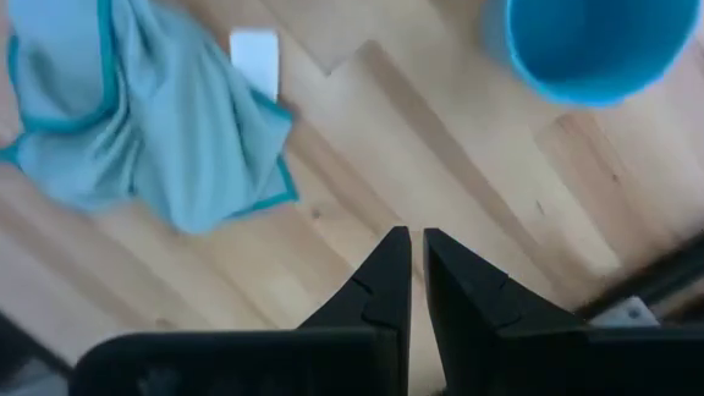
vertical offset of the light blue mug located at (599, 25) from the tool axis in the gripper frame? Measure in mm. 57 millimetres up
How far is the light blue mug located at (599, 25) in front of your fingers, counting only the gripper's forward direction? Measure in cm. ~17.3 centimetres
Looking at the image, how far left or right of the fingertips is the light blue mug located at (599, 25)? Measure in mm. 123 millimetres right
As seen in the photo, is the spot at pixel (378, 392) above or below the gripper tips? below
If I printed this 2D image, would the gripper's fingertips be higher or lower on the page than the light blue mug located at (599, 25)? lower
